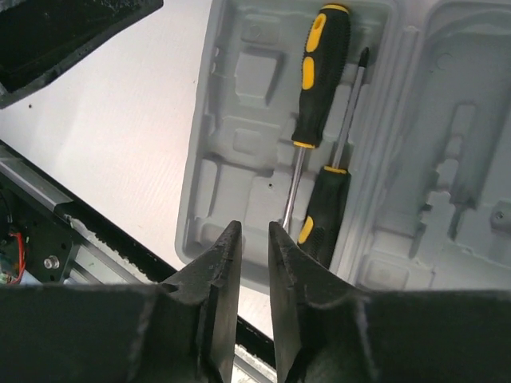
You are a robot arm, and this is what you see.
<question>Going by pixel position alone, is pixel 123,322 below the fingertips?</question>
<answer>yes</answer>
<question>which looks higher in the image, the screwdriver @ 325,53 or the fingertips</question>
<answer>the screwdriver @ 325,53</answer>
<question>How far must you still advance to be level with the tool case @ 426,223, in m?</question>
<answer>0.023 metres</answer>
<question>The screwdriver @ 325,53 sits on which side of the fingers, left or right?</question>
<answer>right</answer>
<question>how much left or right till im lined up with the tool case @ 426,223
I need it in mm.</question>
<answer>right: 107 millimetres</answer>
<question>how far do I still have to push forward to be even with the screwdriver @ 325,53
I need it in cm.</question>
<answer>9.8 centimetres</answer>
